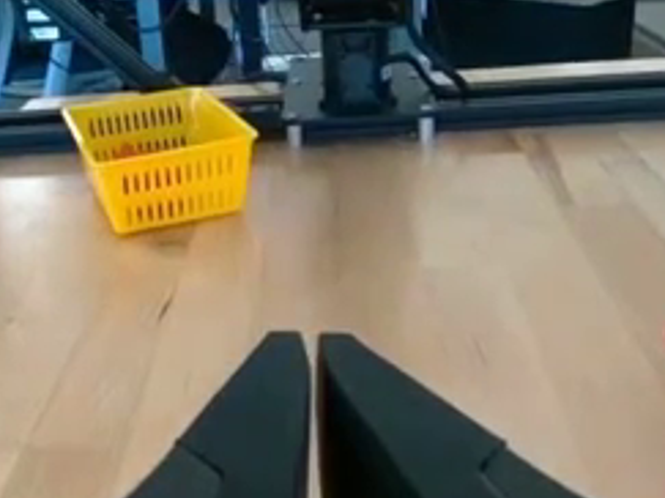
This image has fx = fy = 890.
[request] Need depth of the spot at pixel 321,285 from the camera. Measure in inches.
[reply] 19.9
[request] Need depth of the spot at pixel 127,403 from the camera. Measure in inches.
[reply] 15.9
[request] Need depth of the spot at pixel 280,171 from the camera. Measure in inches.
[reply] 26.6
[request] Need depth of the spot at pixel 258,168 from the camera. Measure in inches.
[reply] 27.0
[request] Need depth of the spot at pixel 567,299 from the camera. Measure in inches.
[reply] 18.9
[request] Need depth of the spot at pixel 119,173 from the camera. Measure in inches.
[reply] 21.9
